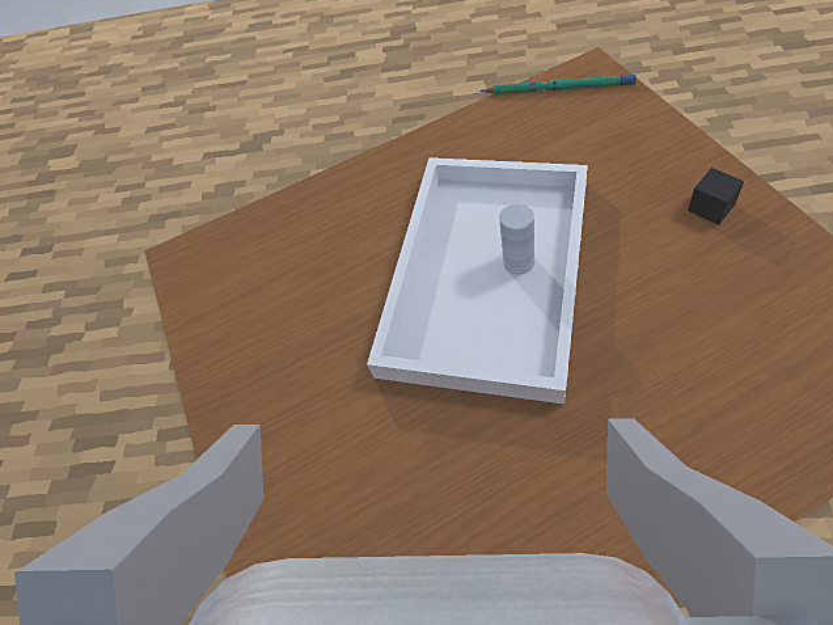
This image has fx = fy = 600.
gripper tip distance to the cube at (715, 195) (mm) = 349
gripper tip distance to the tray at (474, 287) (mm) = 280
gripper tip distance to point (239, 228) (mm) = 397
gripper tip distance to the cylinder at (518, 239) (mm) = 259
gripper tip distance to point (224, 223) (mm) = 409
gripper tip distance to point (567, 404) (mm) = 236
